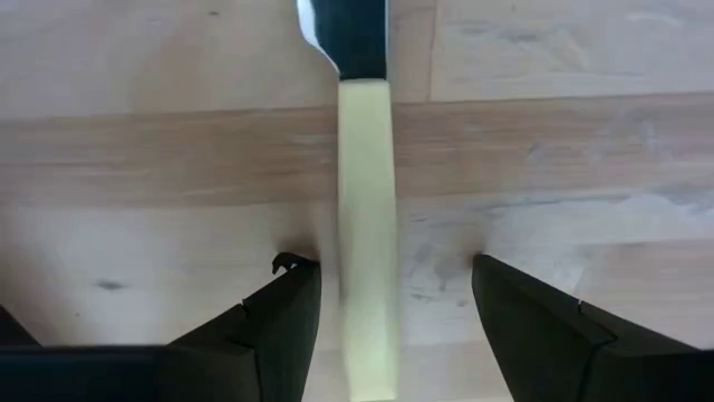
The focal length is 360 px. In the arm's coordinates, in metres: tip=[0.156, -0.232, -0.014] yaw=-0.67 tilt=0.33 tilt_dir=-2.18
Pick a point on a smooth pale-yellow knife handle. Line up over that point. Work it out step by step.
Smooth pale-yellow knife handle: at (368, 223)
Where the gripper would land: (393, 267)
Error right in the image ≈ -0.008 m
Error up in the image ≈ 0.024 m
Image right, in the arm's axes = (cos(yaw), sin(yaw)) = (cos(-0.67), sin(-0.67)) = (0.784, -0.621)
Image up, in the arm's axes = (-sin(yaw), cos(yaw)) = (0.621, 0.784)
Move = error right * image right + error up * image up = -0.008 * (0.784, -0.621) + 0.024 * (0.621, 0.784) = (0.009, 0.024) m
New position = tip + move = (0.156, -0.232) + (0.009, 0.024) = (0.165, -0.208) m
Length of the move = sqrt(0.009^2 + 0.024^2) = 0.026 m
Lined up to begin with (within 0.02 m)? 0.026 >= 0.02, so no
